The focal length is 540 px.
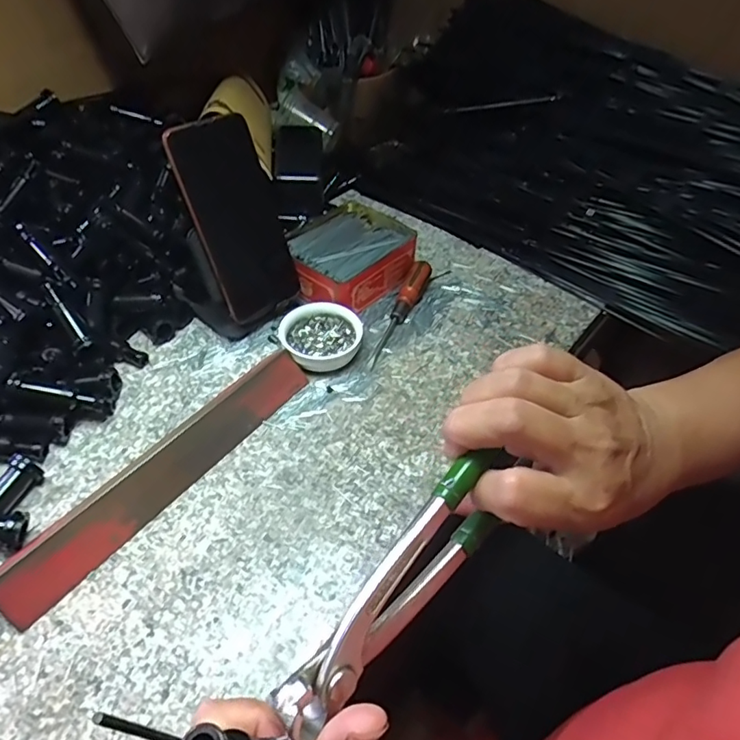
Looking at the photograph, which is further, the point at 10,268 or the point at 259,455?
the point at 10,268

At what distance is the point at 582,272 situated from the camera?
0.60 m

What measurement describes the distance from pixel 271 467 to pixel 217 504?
0.05m

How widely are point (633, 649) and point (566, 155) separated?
51.3 cm

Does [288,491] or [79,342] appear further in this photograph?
[79,342]

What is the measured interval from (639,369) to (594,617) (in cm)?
25.3

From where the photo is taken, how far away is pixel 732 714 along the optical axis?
0.24 meters

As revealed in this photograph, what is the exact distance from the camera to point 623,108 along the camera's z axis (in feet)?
2.04

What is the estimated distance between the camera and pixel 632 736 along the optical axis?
0.28m

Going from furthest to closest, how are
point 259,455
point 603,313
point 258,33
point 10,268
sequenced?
1. point 258,33
2. point 603,313
3. point 10,268
4. point 259,455

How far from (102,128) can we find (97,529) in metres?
0.46

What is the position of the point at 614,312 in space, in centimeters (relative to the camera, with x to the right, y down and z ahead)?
(25.4, -6.0, 56.0)

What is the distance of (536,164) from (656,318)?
0.23 m

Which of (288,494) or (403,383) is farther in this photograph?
(403,383)

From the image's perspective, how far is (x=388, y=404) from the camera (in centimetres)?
46.5

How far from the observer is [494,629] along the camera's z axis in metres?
0.47

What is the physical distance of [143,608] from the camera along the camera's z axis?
340 millimetres

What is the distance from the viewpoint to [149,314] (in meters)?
0.49

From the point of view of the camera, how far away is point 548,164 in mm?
639

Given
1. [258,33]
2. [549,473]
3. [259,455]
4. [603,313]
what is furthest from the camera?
[258,33]

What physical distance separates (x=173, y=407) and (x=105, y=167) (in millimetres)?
287

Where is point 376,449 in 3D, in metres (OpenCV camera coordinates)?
(0.005, 0.063, 0.432)

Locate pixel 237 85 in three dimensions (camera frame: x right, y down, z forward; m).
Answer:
(-0.175, -0.375, 0.713)
